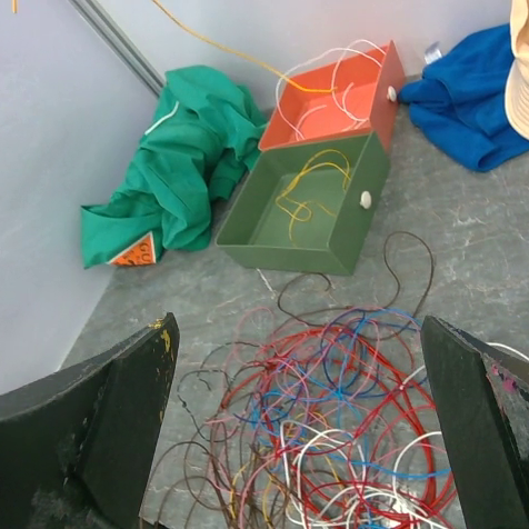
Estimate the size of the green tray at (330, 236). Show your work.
Physical size ≈ 19.4 cm
Edge pixels: (280, 269), (324, 142)
Size in the image = sqrt((324 - 280)^2 + (269 - 142)^2) = 134 px
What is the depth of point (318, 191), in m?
0.646
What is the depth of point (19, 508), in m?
0.067
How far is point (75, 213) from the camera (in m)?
0.830
